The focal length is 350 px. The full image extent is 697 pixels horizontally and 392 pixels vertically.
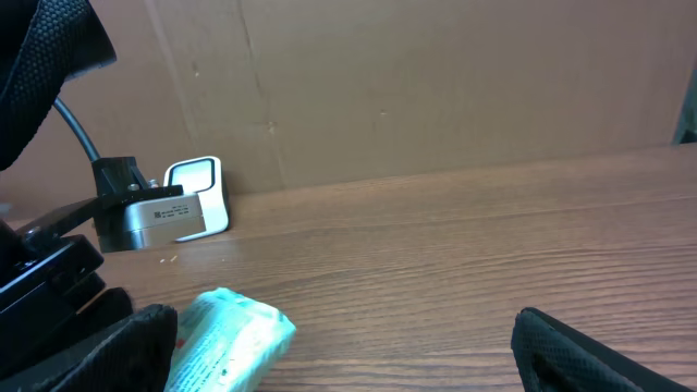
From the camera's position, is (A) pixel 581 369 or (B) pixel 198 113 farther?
(B) pixel 198 113

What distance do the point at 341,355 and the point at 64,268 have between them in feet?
0.759

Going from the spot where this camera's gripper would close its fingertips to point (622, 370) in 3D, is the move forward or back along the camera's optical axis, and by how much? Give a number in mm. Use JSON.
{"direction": "back", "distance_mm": 34}

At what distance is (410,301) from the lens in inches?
13.89

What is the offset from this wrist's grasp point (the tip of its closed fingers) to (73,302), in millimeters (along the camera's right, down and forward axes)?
(-105, 7, 41)

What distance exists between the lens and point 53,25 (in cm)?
12.3

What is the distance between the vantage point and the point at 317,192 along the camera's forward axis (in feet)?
2.040

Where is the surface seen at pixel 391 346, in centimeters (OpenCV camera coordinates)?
(4.0, 13.3, 30.7)

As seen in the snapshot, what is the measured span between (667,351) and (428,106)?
0.422 meters

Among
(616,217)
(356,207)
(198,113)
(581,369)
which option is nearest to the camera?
(581,369)

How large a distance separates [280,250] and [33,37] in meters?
0.374

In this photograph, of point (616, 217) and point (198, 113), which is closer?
point (616, 217)

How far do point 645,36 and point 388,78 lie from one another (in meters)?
0.378

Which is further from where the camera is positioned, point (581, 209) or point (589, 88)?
point (589, 88)

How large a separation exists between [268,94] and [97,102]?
305 mm

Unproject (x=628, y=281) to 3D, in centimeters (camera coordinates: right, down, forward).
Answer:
(27.0, 8.3, 33.3)

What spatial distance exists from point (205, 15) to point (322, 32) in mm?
181

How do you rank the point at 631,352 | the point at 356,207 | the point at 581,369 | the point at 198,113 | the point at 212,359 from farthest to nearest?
the point at 198,113
the point at 356,207
the point at 631,352
the point at 212,359
the point at 581,369

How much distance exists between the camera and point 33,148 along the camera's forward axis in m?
0.665

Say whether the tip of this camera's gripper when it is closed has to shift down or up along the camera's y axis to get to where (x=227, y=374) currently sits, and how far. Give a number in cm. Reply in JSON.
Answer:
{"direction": "down", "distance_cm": 5.8}

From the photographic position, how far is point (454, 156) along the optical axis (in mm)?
613

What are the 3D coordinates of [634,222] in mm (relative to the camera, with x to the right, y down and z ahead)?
(342, 33, 414)

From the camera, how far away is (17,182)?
701 mm

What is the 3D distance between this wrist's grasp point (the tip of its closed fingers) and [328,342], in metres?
0.248

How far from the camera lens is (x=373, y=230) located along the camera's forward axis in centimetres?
48.2

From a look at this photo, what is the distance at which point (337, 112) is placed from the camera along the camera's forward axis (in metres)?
0.590

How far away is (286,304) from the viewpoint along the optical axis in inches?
14.80
